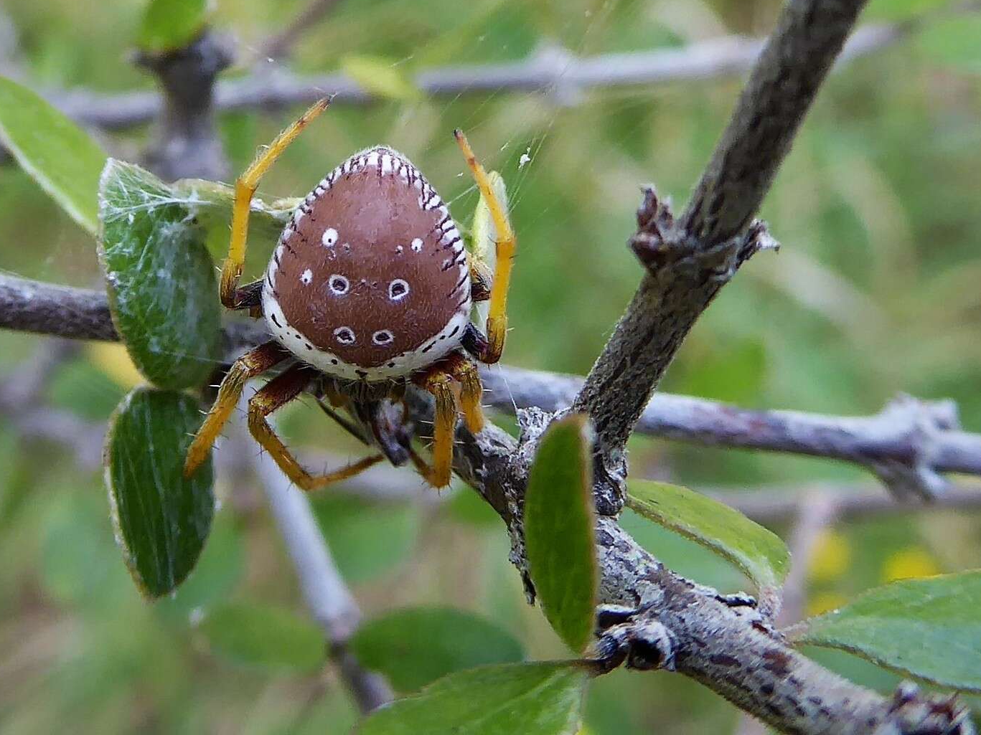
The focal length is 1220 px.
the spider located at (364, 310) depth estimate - 47 millimetres
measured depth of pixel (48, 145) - 52 millimetres
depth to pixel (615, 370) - 41 millimetres
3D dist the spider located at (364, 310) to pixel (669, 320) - 13 millimetres
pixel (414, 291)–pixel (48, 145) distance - 17 millimetres
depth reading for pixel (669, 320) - 40 millimetres
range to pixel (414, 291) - 48 millimetres
